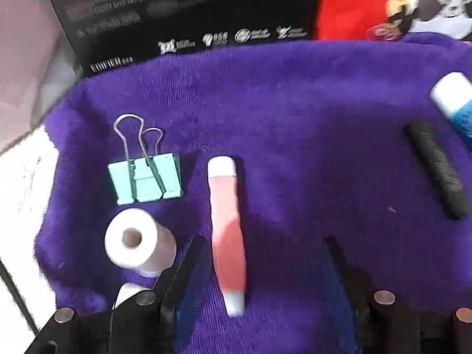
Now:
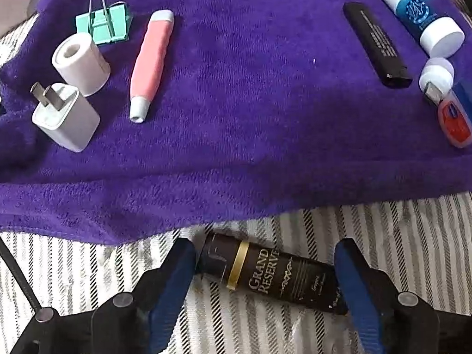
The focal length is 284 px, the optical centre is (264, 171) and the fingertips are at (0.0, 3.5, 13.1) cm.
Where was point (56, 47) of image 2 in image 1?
[104, 223]
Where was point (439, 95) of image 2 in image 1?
out of view
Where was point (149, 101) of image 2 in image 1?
[244, 291]
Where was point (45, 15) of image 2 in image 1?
[66, 163]
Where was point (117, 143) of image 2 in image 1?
[215, 334]
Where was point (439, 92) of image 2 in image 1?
out of view
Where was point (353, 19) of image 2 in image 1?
[416, 142]
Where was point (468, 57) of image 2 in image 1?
out of view
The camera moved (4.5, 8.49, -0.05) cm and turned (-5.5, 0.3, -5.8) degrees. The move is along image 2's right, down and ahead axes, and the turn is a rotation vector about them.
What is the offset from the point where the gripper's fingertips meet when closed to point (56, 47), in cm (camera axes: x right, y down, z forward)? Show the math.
Match in image 1: (104, 223)
Lens distortion: too large to triangulate
Depth by eye: about 14.8 cm
Right of the camera: about -14.9 cm
Down from the camera: about -8.8 cm
From the fingertips = (right, down, depth) - fingertips = (-14.9, -8.8, 14.8) - (0.0, 3.5, 13.1) = (-14.9, -12.3, 1.7) cm
Would closing now pinch that exact spot? no
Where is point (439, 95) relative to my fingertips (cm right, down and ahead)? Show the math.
Match in image 1: out of view, so can't triangulate
Depth by eye: about 15.1 cm
Right of the camera: about 11.1 cm
Down from the camera: about -4.8 cm
From the fingertips = (right, down, depth) - fingertips = (11.1, -4.8, 15.1) - (0.0, 3.5, 13.1) = (11.1, -8.3, 2.0) cm
Would closing now pinch that exact spot? no
